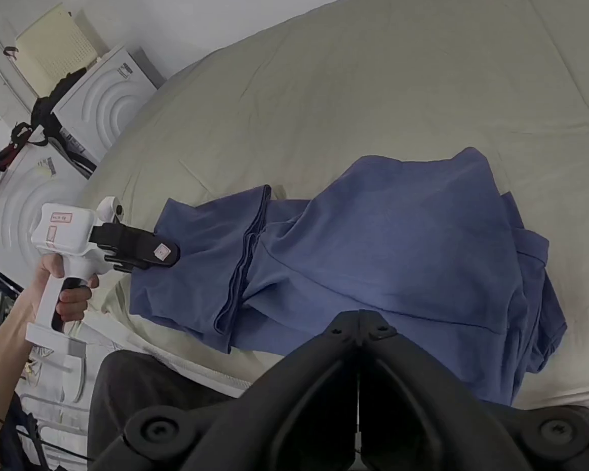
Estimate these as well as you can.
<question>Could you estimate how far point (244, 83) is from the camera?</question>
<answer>63.7 cm</answer>
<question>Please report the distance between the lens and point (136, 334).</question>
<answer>42.8 cm</answer>
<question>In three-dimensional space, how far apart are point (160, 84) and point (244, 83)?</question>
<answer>127.6 cm</answer>
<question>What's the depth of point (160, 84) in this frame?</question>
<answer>153.3 cm</answer>
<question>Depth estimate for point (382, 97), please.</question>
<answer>35.3 cm</answer>
